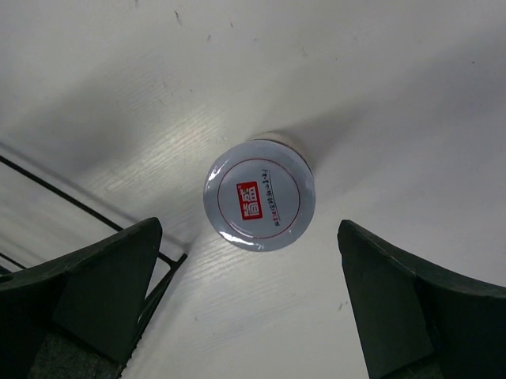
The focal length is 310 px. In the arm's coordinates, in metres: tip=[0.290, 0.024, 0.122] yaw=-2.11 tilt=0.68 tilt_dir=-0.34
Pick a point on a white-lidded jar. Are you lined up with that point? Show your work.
White-lidded jar: pixel (260, 194)
Spot straight below the gripper: (255, 214)
Offset right in the image ≈ 0.002 m
Offset up in the image ≈ 0.012 m
Image right, in the arm's axes = (cos(yaw), sin(yaw)) = (cos(-2.11), sin(-2.11)) = (-0.513, -0.858)
Image up, in the arm's axes = (-sin(yaw), cos(yaw)) = (0.858, -0.513)
Move = offset right × image right + offset up × image up = 0.002 × (-0.513, -0.858) + 0.012 × (0.858, -0.513) = (0.009, -0.008) m
New position = tip + move = (0.290, 0.024) + (0.009, -0.008) = (0.299, 0.016) m
Distance to move = √(0.009² + (-0.008)²) = 0.012 m
Lined up (within 0.02 m)? 0.012 < 0.02, so yes
